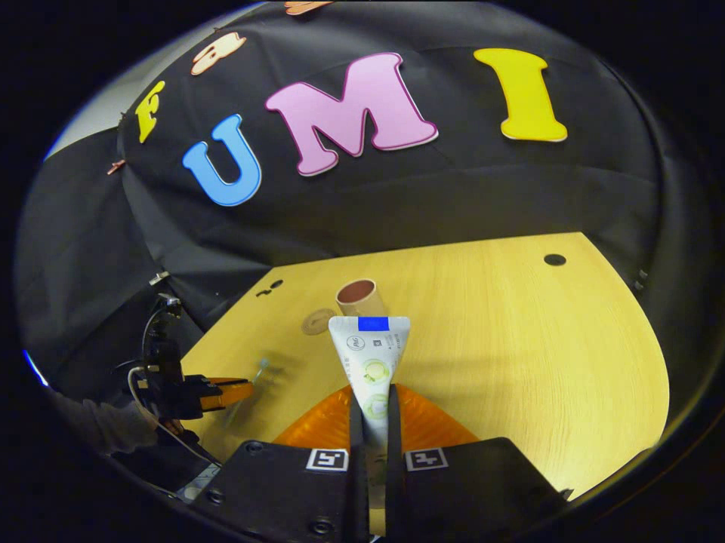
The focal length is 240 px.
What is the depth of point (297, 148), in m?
0.497
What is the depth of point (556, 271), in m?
0.406
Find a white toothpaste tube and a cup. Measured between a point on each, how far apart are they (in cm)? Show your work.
White toothpaste tube: at (368, 338), depth ≈ 13.6 cm
Cup: at (356, 308), depth ≈ 39.7 cm
Offset across the image ≈ 2.9 cm
Depth offset = 39.7 − 13.6 = 26.1 cm
Distance = √(offset across the image² + depth offset²) = √(2.9² + 26.1²) = 26.3 cm
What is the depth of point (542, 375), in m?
0.245
